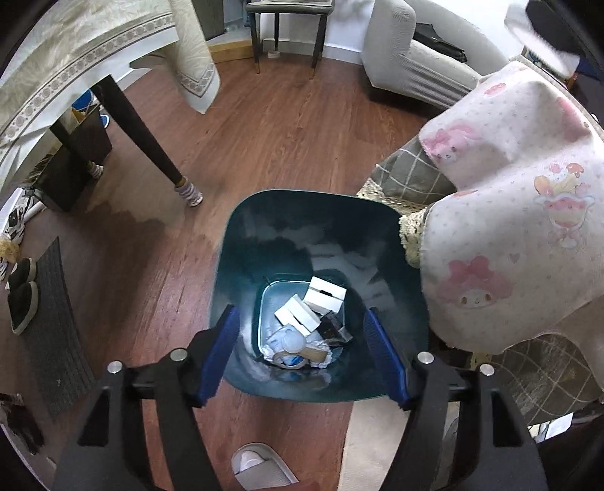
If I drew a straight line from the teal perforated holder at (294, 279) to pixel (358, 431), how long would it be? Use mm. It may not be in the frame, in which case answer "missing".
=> missing
Now find how far the dark teal trash bin at (264, 226) is from pixel (112, 222). Use mm. It may not be in the frame, in which case answer "missing".
=> 580 mm.
Who is nearer to the camera, pixel (408, 101) or the wooden floor at (264, 124)? It may not be in the frame, in which case answer "missing".
=> The wooden floor at (264, 124).
